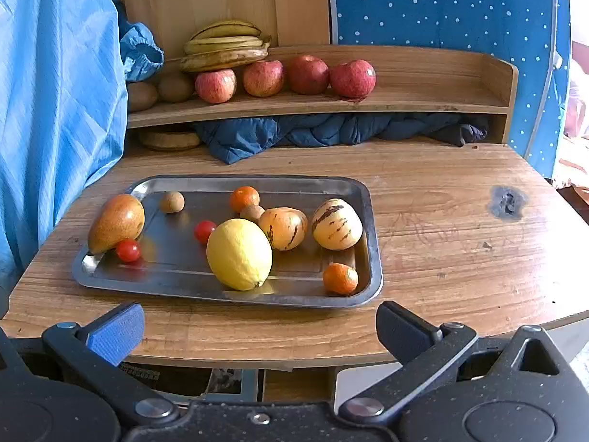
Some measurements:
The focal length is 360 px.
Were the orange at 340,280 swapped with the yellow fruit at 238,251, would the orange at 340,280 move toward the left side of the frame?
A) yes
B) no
A)
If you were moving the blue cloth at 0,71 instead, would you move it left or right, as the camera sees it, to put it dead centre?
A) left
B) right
B)
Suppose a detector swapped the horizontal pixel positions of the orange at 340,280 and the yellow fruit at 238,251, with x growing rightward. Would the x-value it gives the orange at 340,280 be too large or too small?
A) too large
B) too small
B)
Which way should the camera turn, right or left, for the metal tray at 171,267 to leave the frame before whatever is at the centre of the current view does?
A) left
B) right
B)
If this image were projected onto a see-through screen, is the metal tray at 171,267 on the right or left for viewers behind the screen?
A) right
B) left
A)
